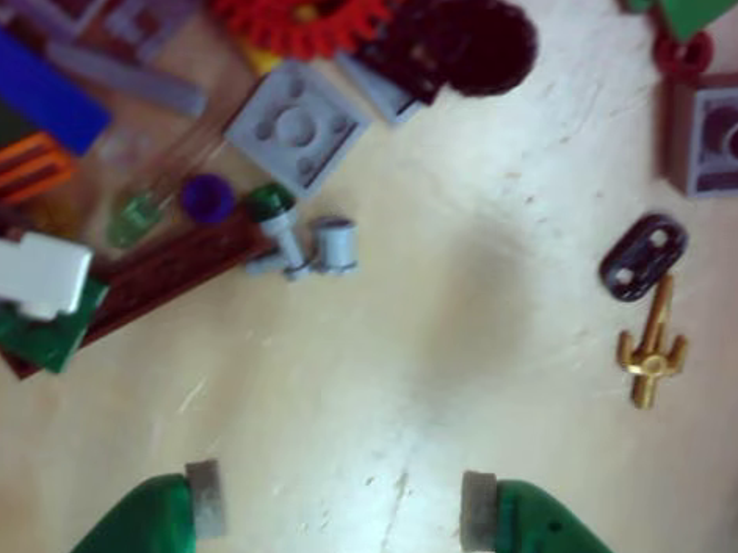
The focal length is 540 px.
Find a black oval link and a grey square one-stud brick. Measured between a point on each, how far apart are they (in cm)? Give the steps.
Black oval link: pixel (643, 257), depth ≈ 15.5 cm
Grey square one-stud brick: pixel (735, 130), depth ≈ 13.7 cm
Gap in the image plane ≈ 3.2 cm
Depth gap = 15.5 - 13.7 = 1.8 cm
Distance = sqrt(gap in the image plane^2 + depth gap^2) = sqrt(3.2^2 + 1.8^2) = 3.7 cm
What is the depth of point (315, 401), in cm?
16.8
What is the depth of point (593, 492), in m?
0.182
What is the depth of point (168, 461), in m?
0.173
